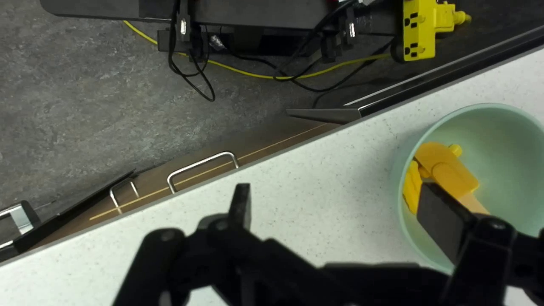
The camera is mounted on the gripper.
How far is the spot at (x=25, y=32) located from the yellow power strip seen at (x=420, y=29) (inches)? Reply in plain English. 52.5 inches or so.
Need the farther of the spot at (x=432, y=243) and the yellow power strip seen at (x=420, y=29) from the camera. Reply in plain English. The yellow power strip seen at (x=420, y=29), I'd say.
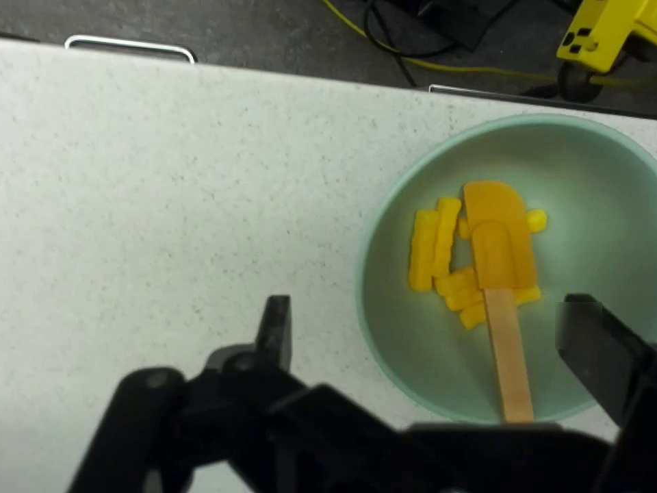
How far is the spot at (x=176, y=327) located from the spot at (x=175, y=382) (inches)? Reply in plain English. 10.5 inches or so.
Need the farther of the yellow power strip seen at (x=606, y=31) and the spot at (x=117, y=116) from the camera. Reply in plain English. The yellow power strip seen at (x=606, y=31), I'd say.
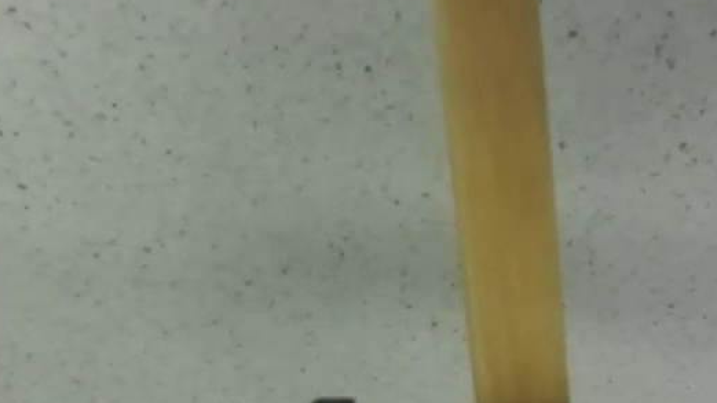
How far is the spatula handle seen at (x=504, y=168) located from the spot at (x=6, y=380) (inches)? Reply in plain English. 9.7 inches or so.
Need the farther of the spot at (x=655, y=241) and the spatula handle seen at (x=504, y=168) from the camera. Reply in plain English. The spot at (x=655, y=241), I'd say.
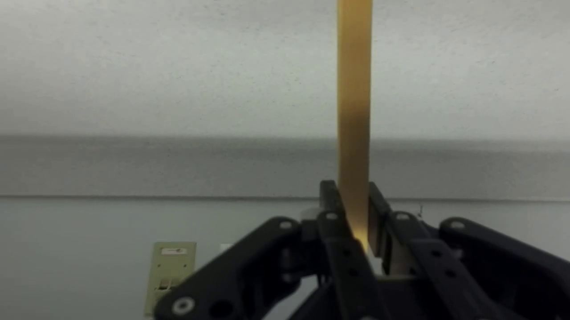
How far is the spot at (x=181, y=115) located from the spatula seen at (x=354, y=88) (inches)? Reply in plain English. 17.2 inches or so.
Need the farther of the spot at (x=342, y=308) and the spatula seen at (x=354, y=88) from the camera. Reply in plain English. The spatula seen at (x=354, y=88), I'd say.
